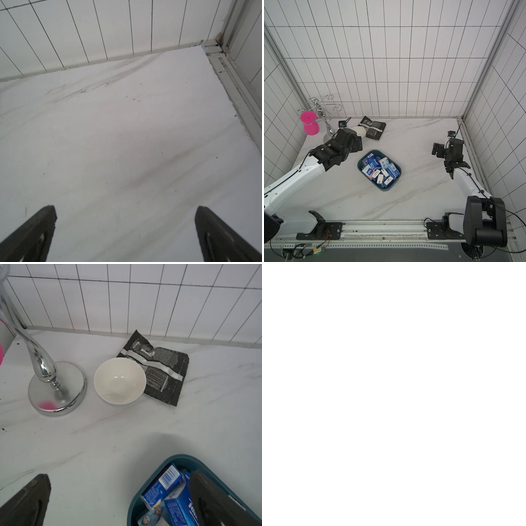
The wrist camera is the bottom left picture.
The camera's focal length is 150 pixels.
- How far is the packets at (162, 486) located from the white bowl at (118, 380)? Answer in a sentence.
- The distance of the packets at (162, 486) from the white bowl at (118, 380) is about 23.3 centimeters.
- Give the 3D distance separating the chrome stand at (56, 391) and the spot at pixel (168, 477). Reply in plain English.
- Straight-line distance, the chrome stand at (56, 391) to the spot at pixel (168, 477): 29.6 centimeters.
- I'm trying to figure out if the chrome stand at (56, 391) or the packets at (162, 486) is closer to the camera. Which? Answer in a sentence.
- Looking at the chrome stand at (56, 391) and the packets at (162, 486), the camera sits closer to the packets.
- In this photo, does the white bowl at (118, 380) lie less than 90 centimeters from the point the shot was taken from?
- yep
- Camera-wise, the spot at pixel (248, 440) or the spot at pixel (40, 500), which is closer? Answer in a sentence.
- Depth-wise, of the spot at pixel (248, 440) and the spot at pixel (40, 500), the nearer is the spot at pixel (40, 500).
- Between the spot at pixel (204, 449) and the spot at pixel (109, 307), which is further from where the shot was taken? Answer in a sentence.
- Of the two, the spot at pixel (109, 307) and the spot at pixel (204, 449), the farther is the spot at pixel (109, 307).
- How much farther from the camera is the spot at pixel (117, 349) than the spot at pixel (168, 477)? Answer in a sentence.
- Along the optical axis, the spot at pixel (117, 349) is offset behind the spot at pixel (168, 477) by 18.7 centimeters.
- Tell me the distance from the camera to the spot at pixel (101, 389). Answer in a sentence.
- The camera sees the spot at pixel (101, 389) at a depth of 34.9 centimeters.
